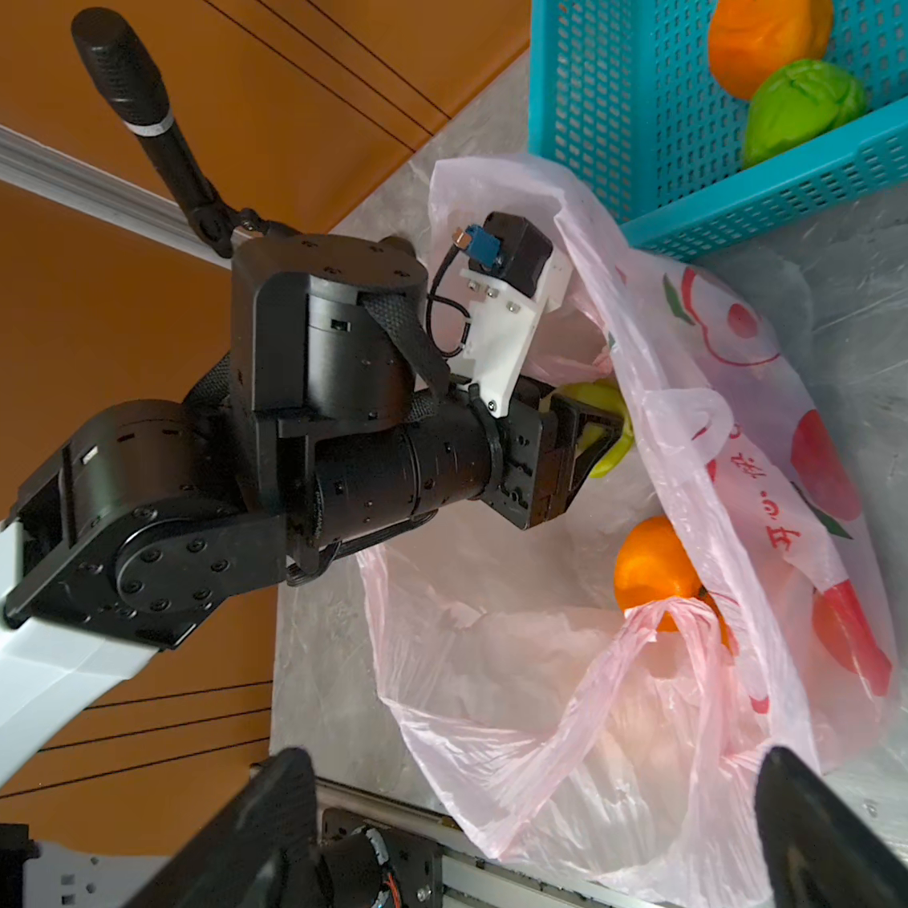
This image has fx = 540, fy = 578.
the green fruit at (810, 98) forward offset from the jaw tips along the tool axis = 29.0 cm
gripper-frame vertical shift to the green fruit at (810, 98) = Up by 12.4 cm
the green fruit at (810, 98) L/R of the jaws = Right
